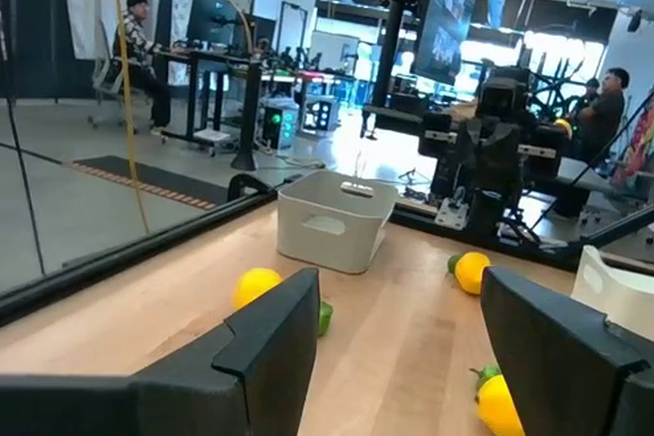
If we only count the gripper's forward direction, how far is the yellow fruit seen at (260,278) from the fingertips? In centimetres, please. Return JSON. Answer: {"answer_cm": 26.2}
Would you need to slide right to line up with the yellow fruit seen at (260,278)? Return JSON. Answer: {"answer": false}
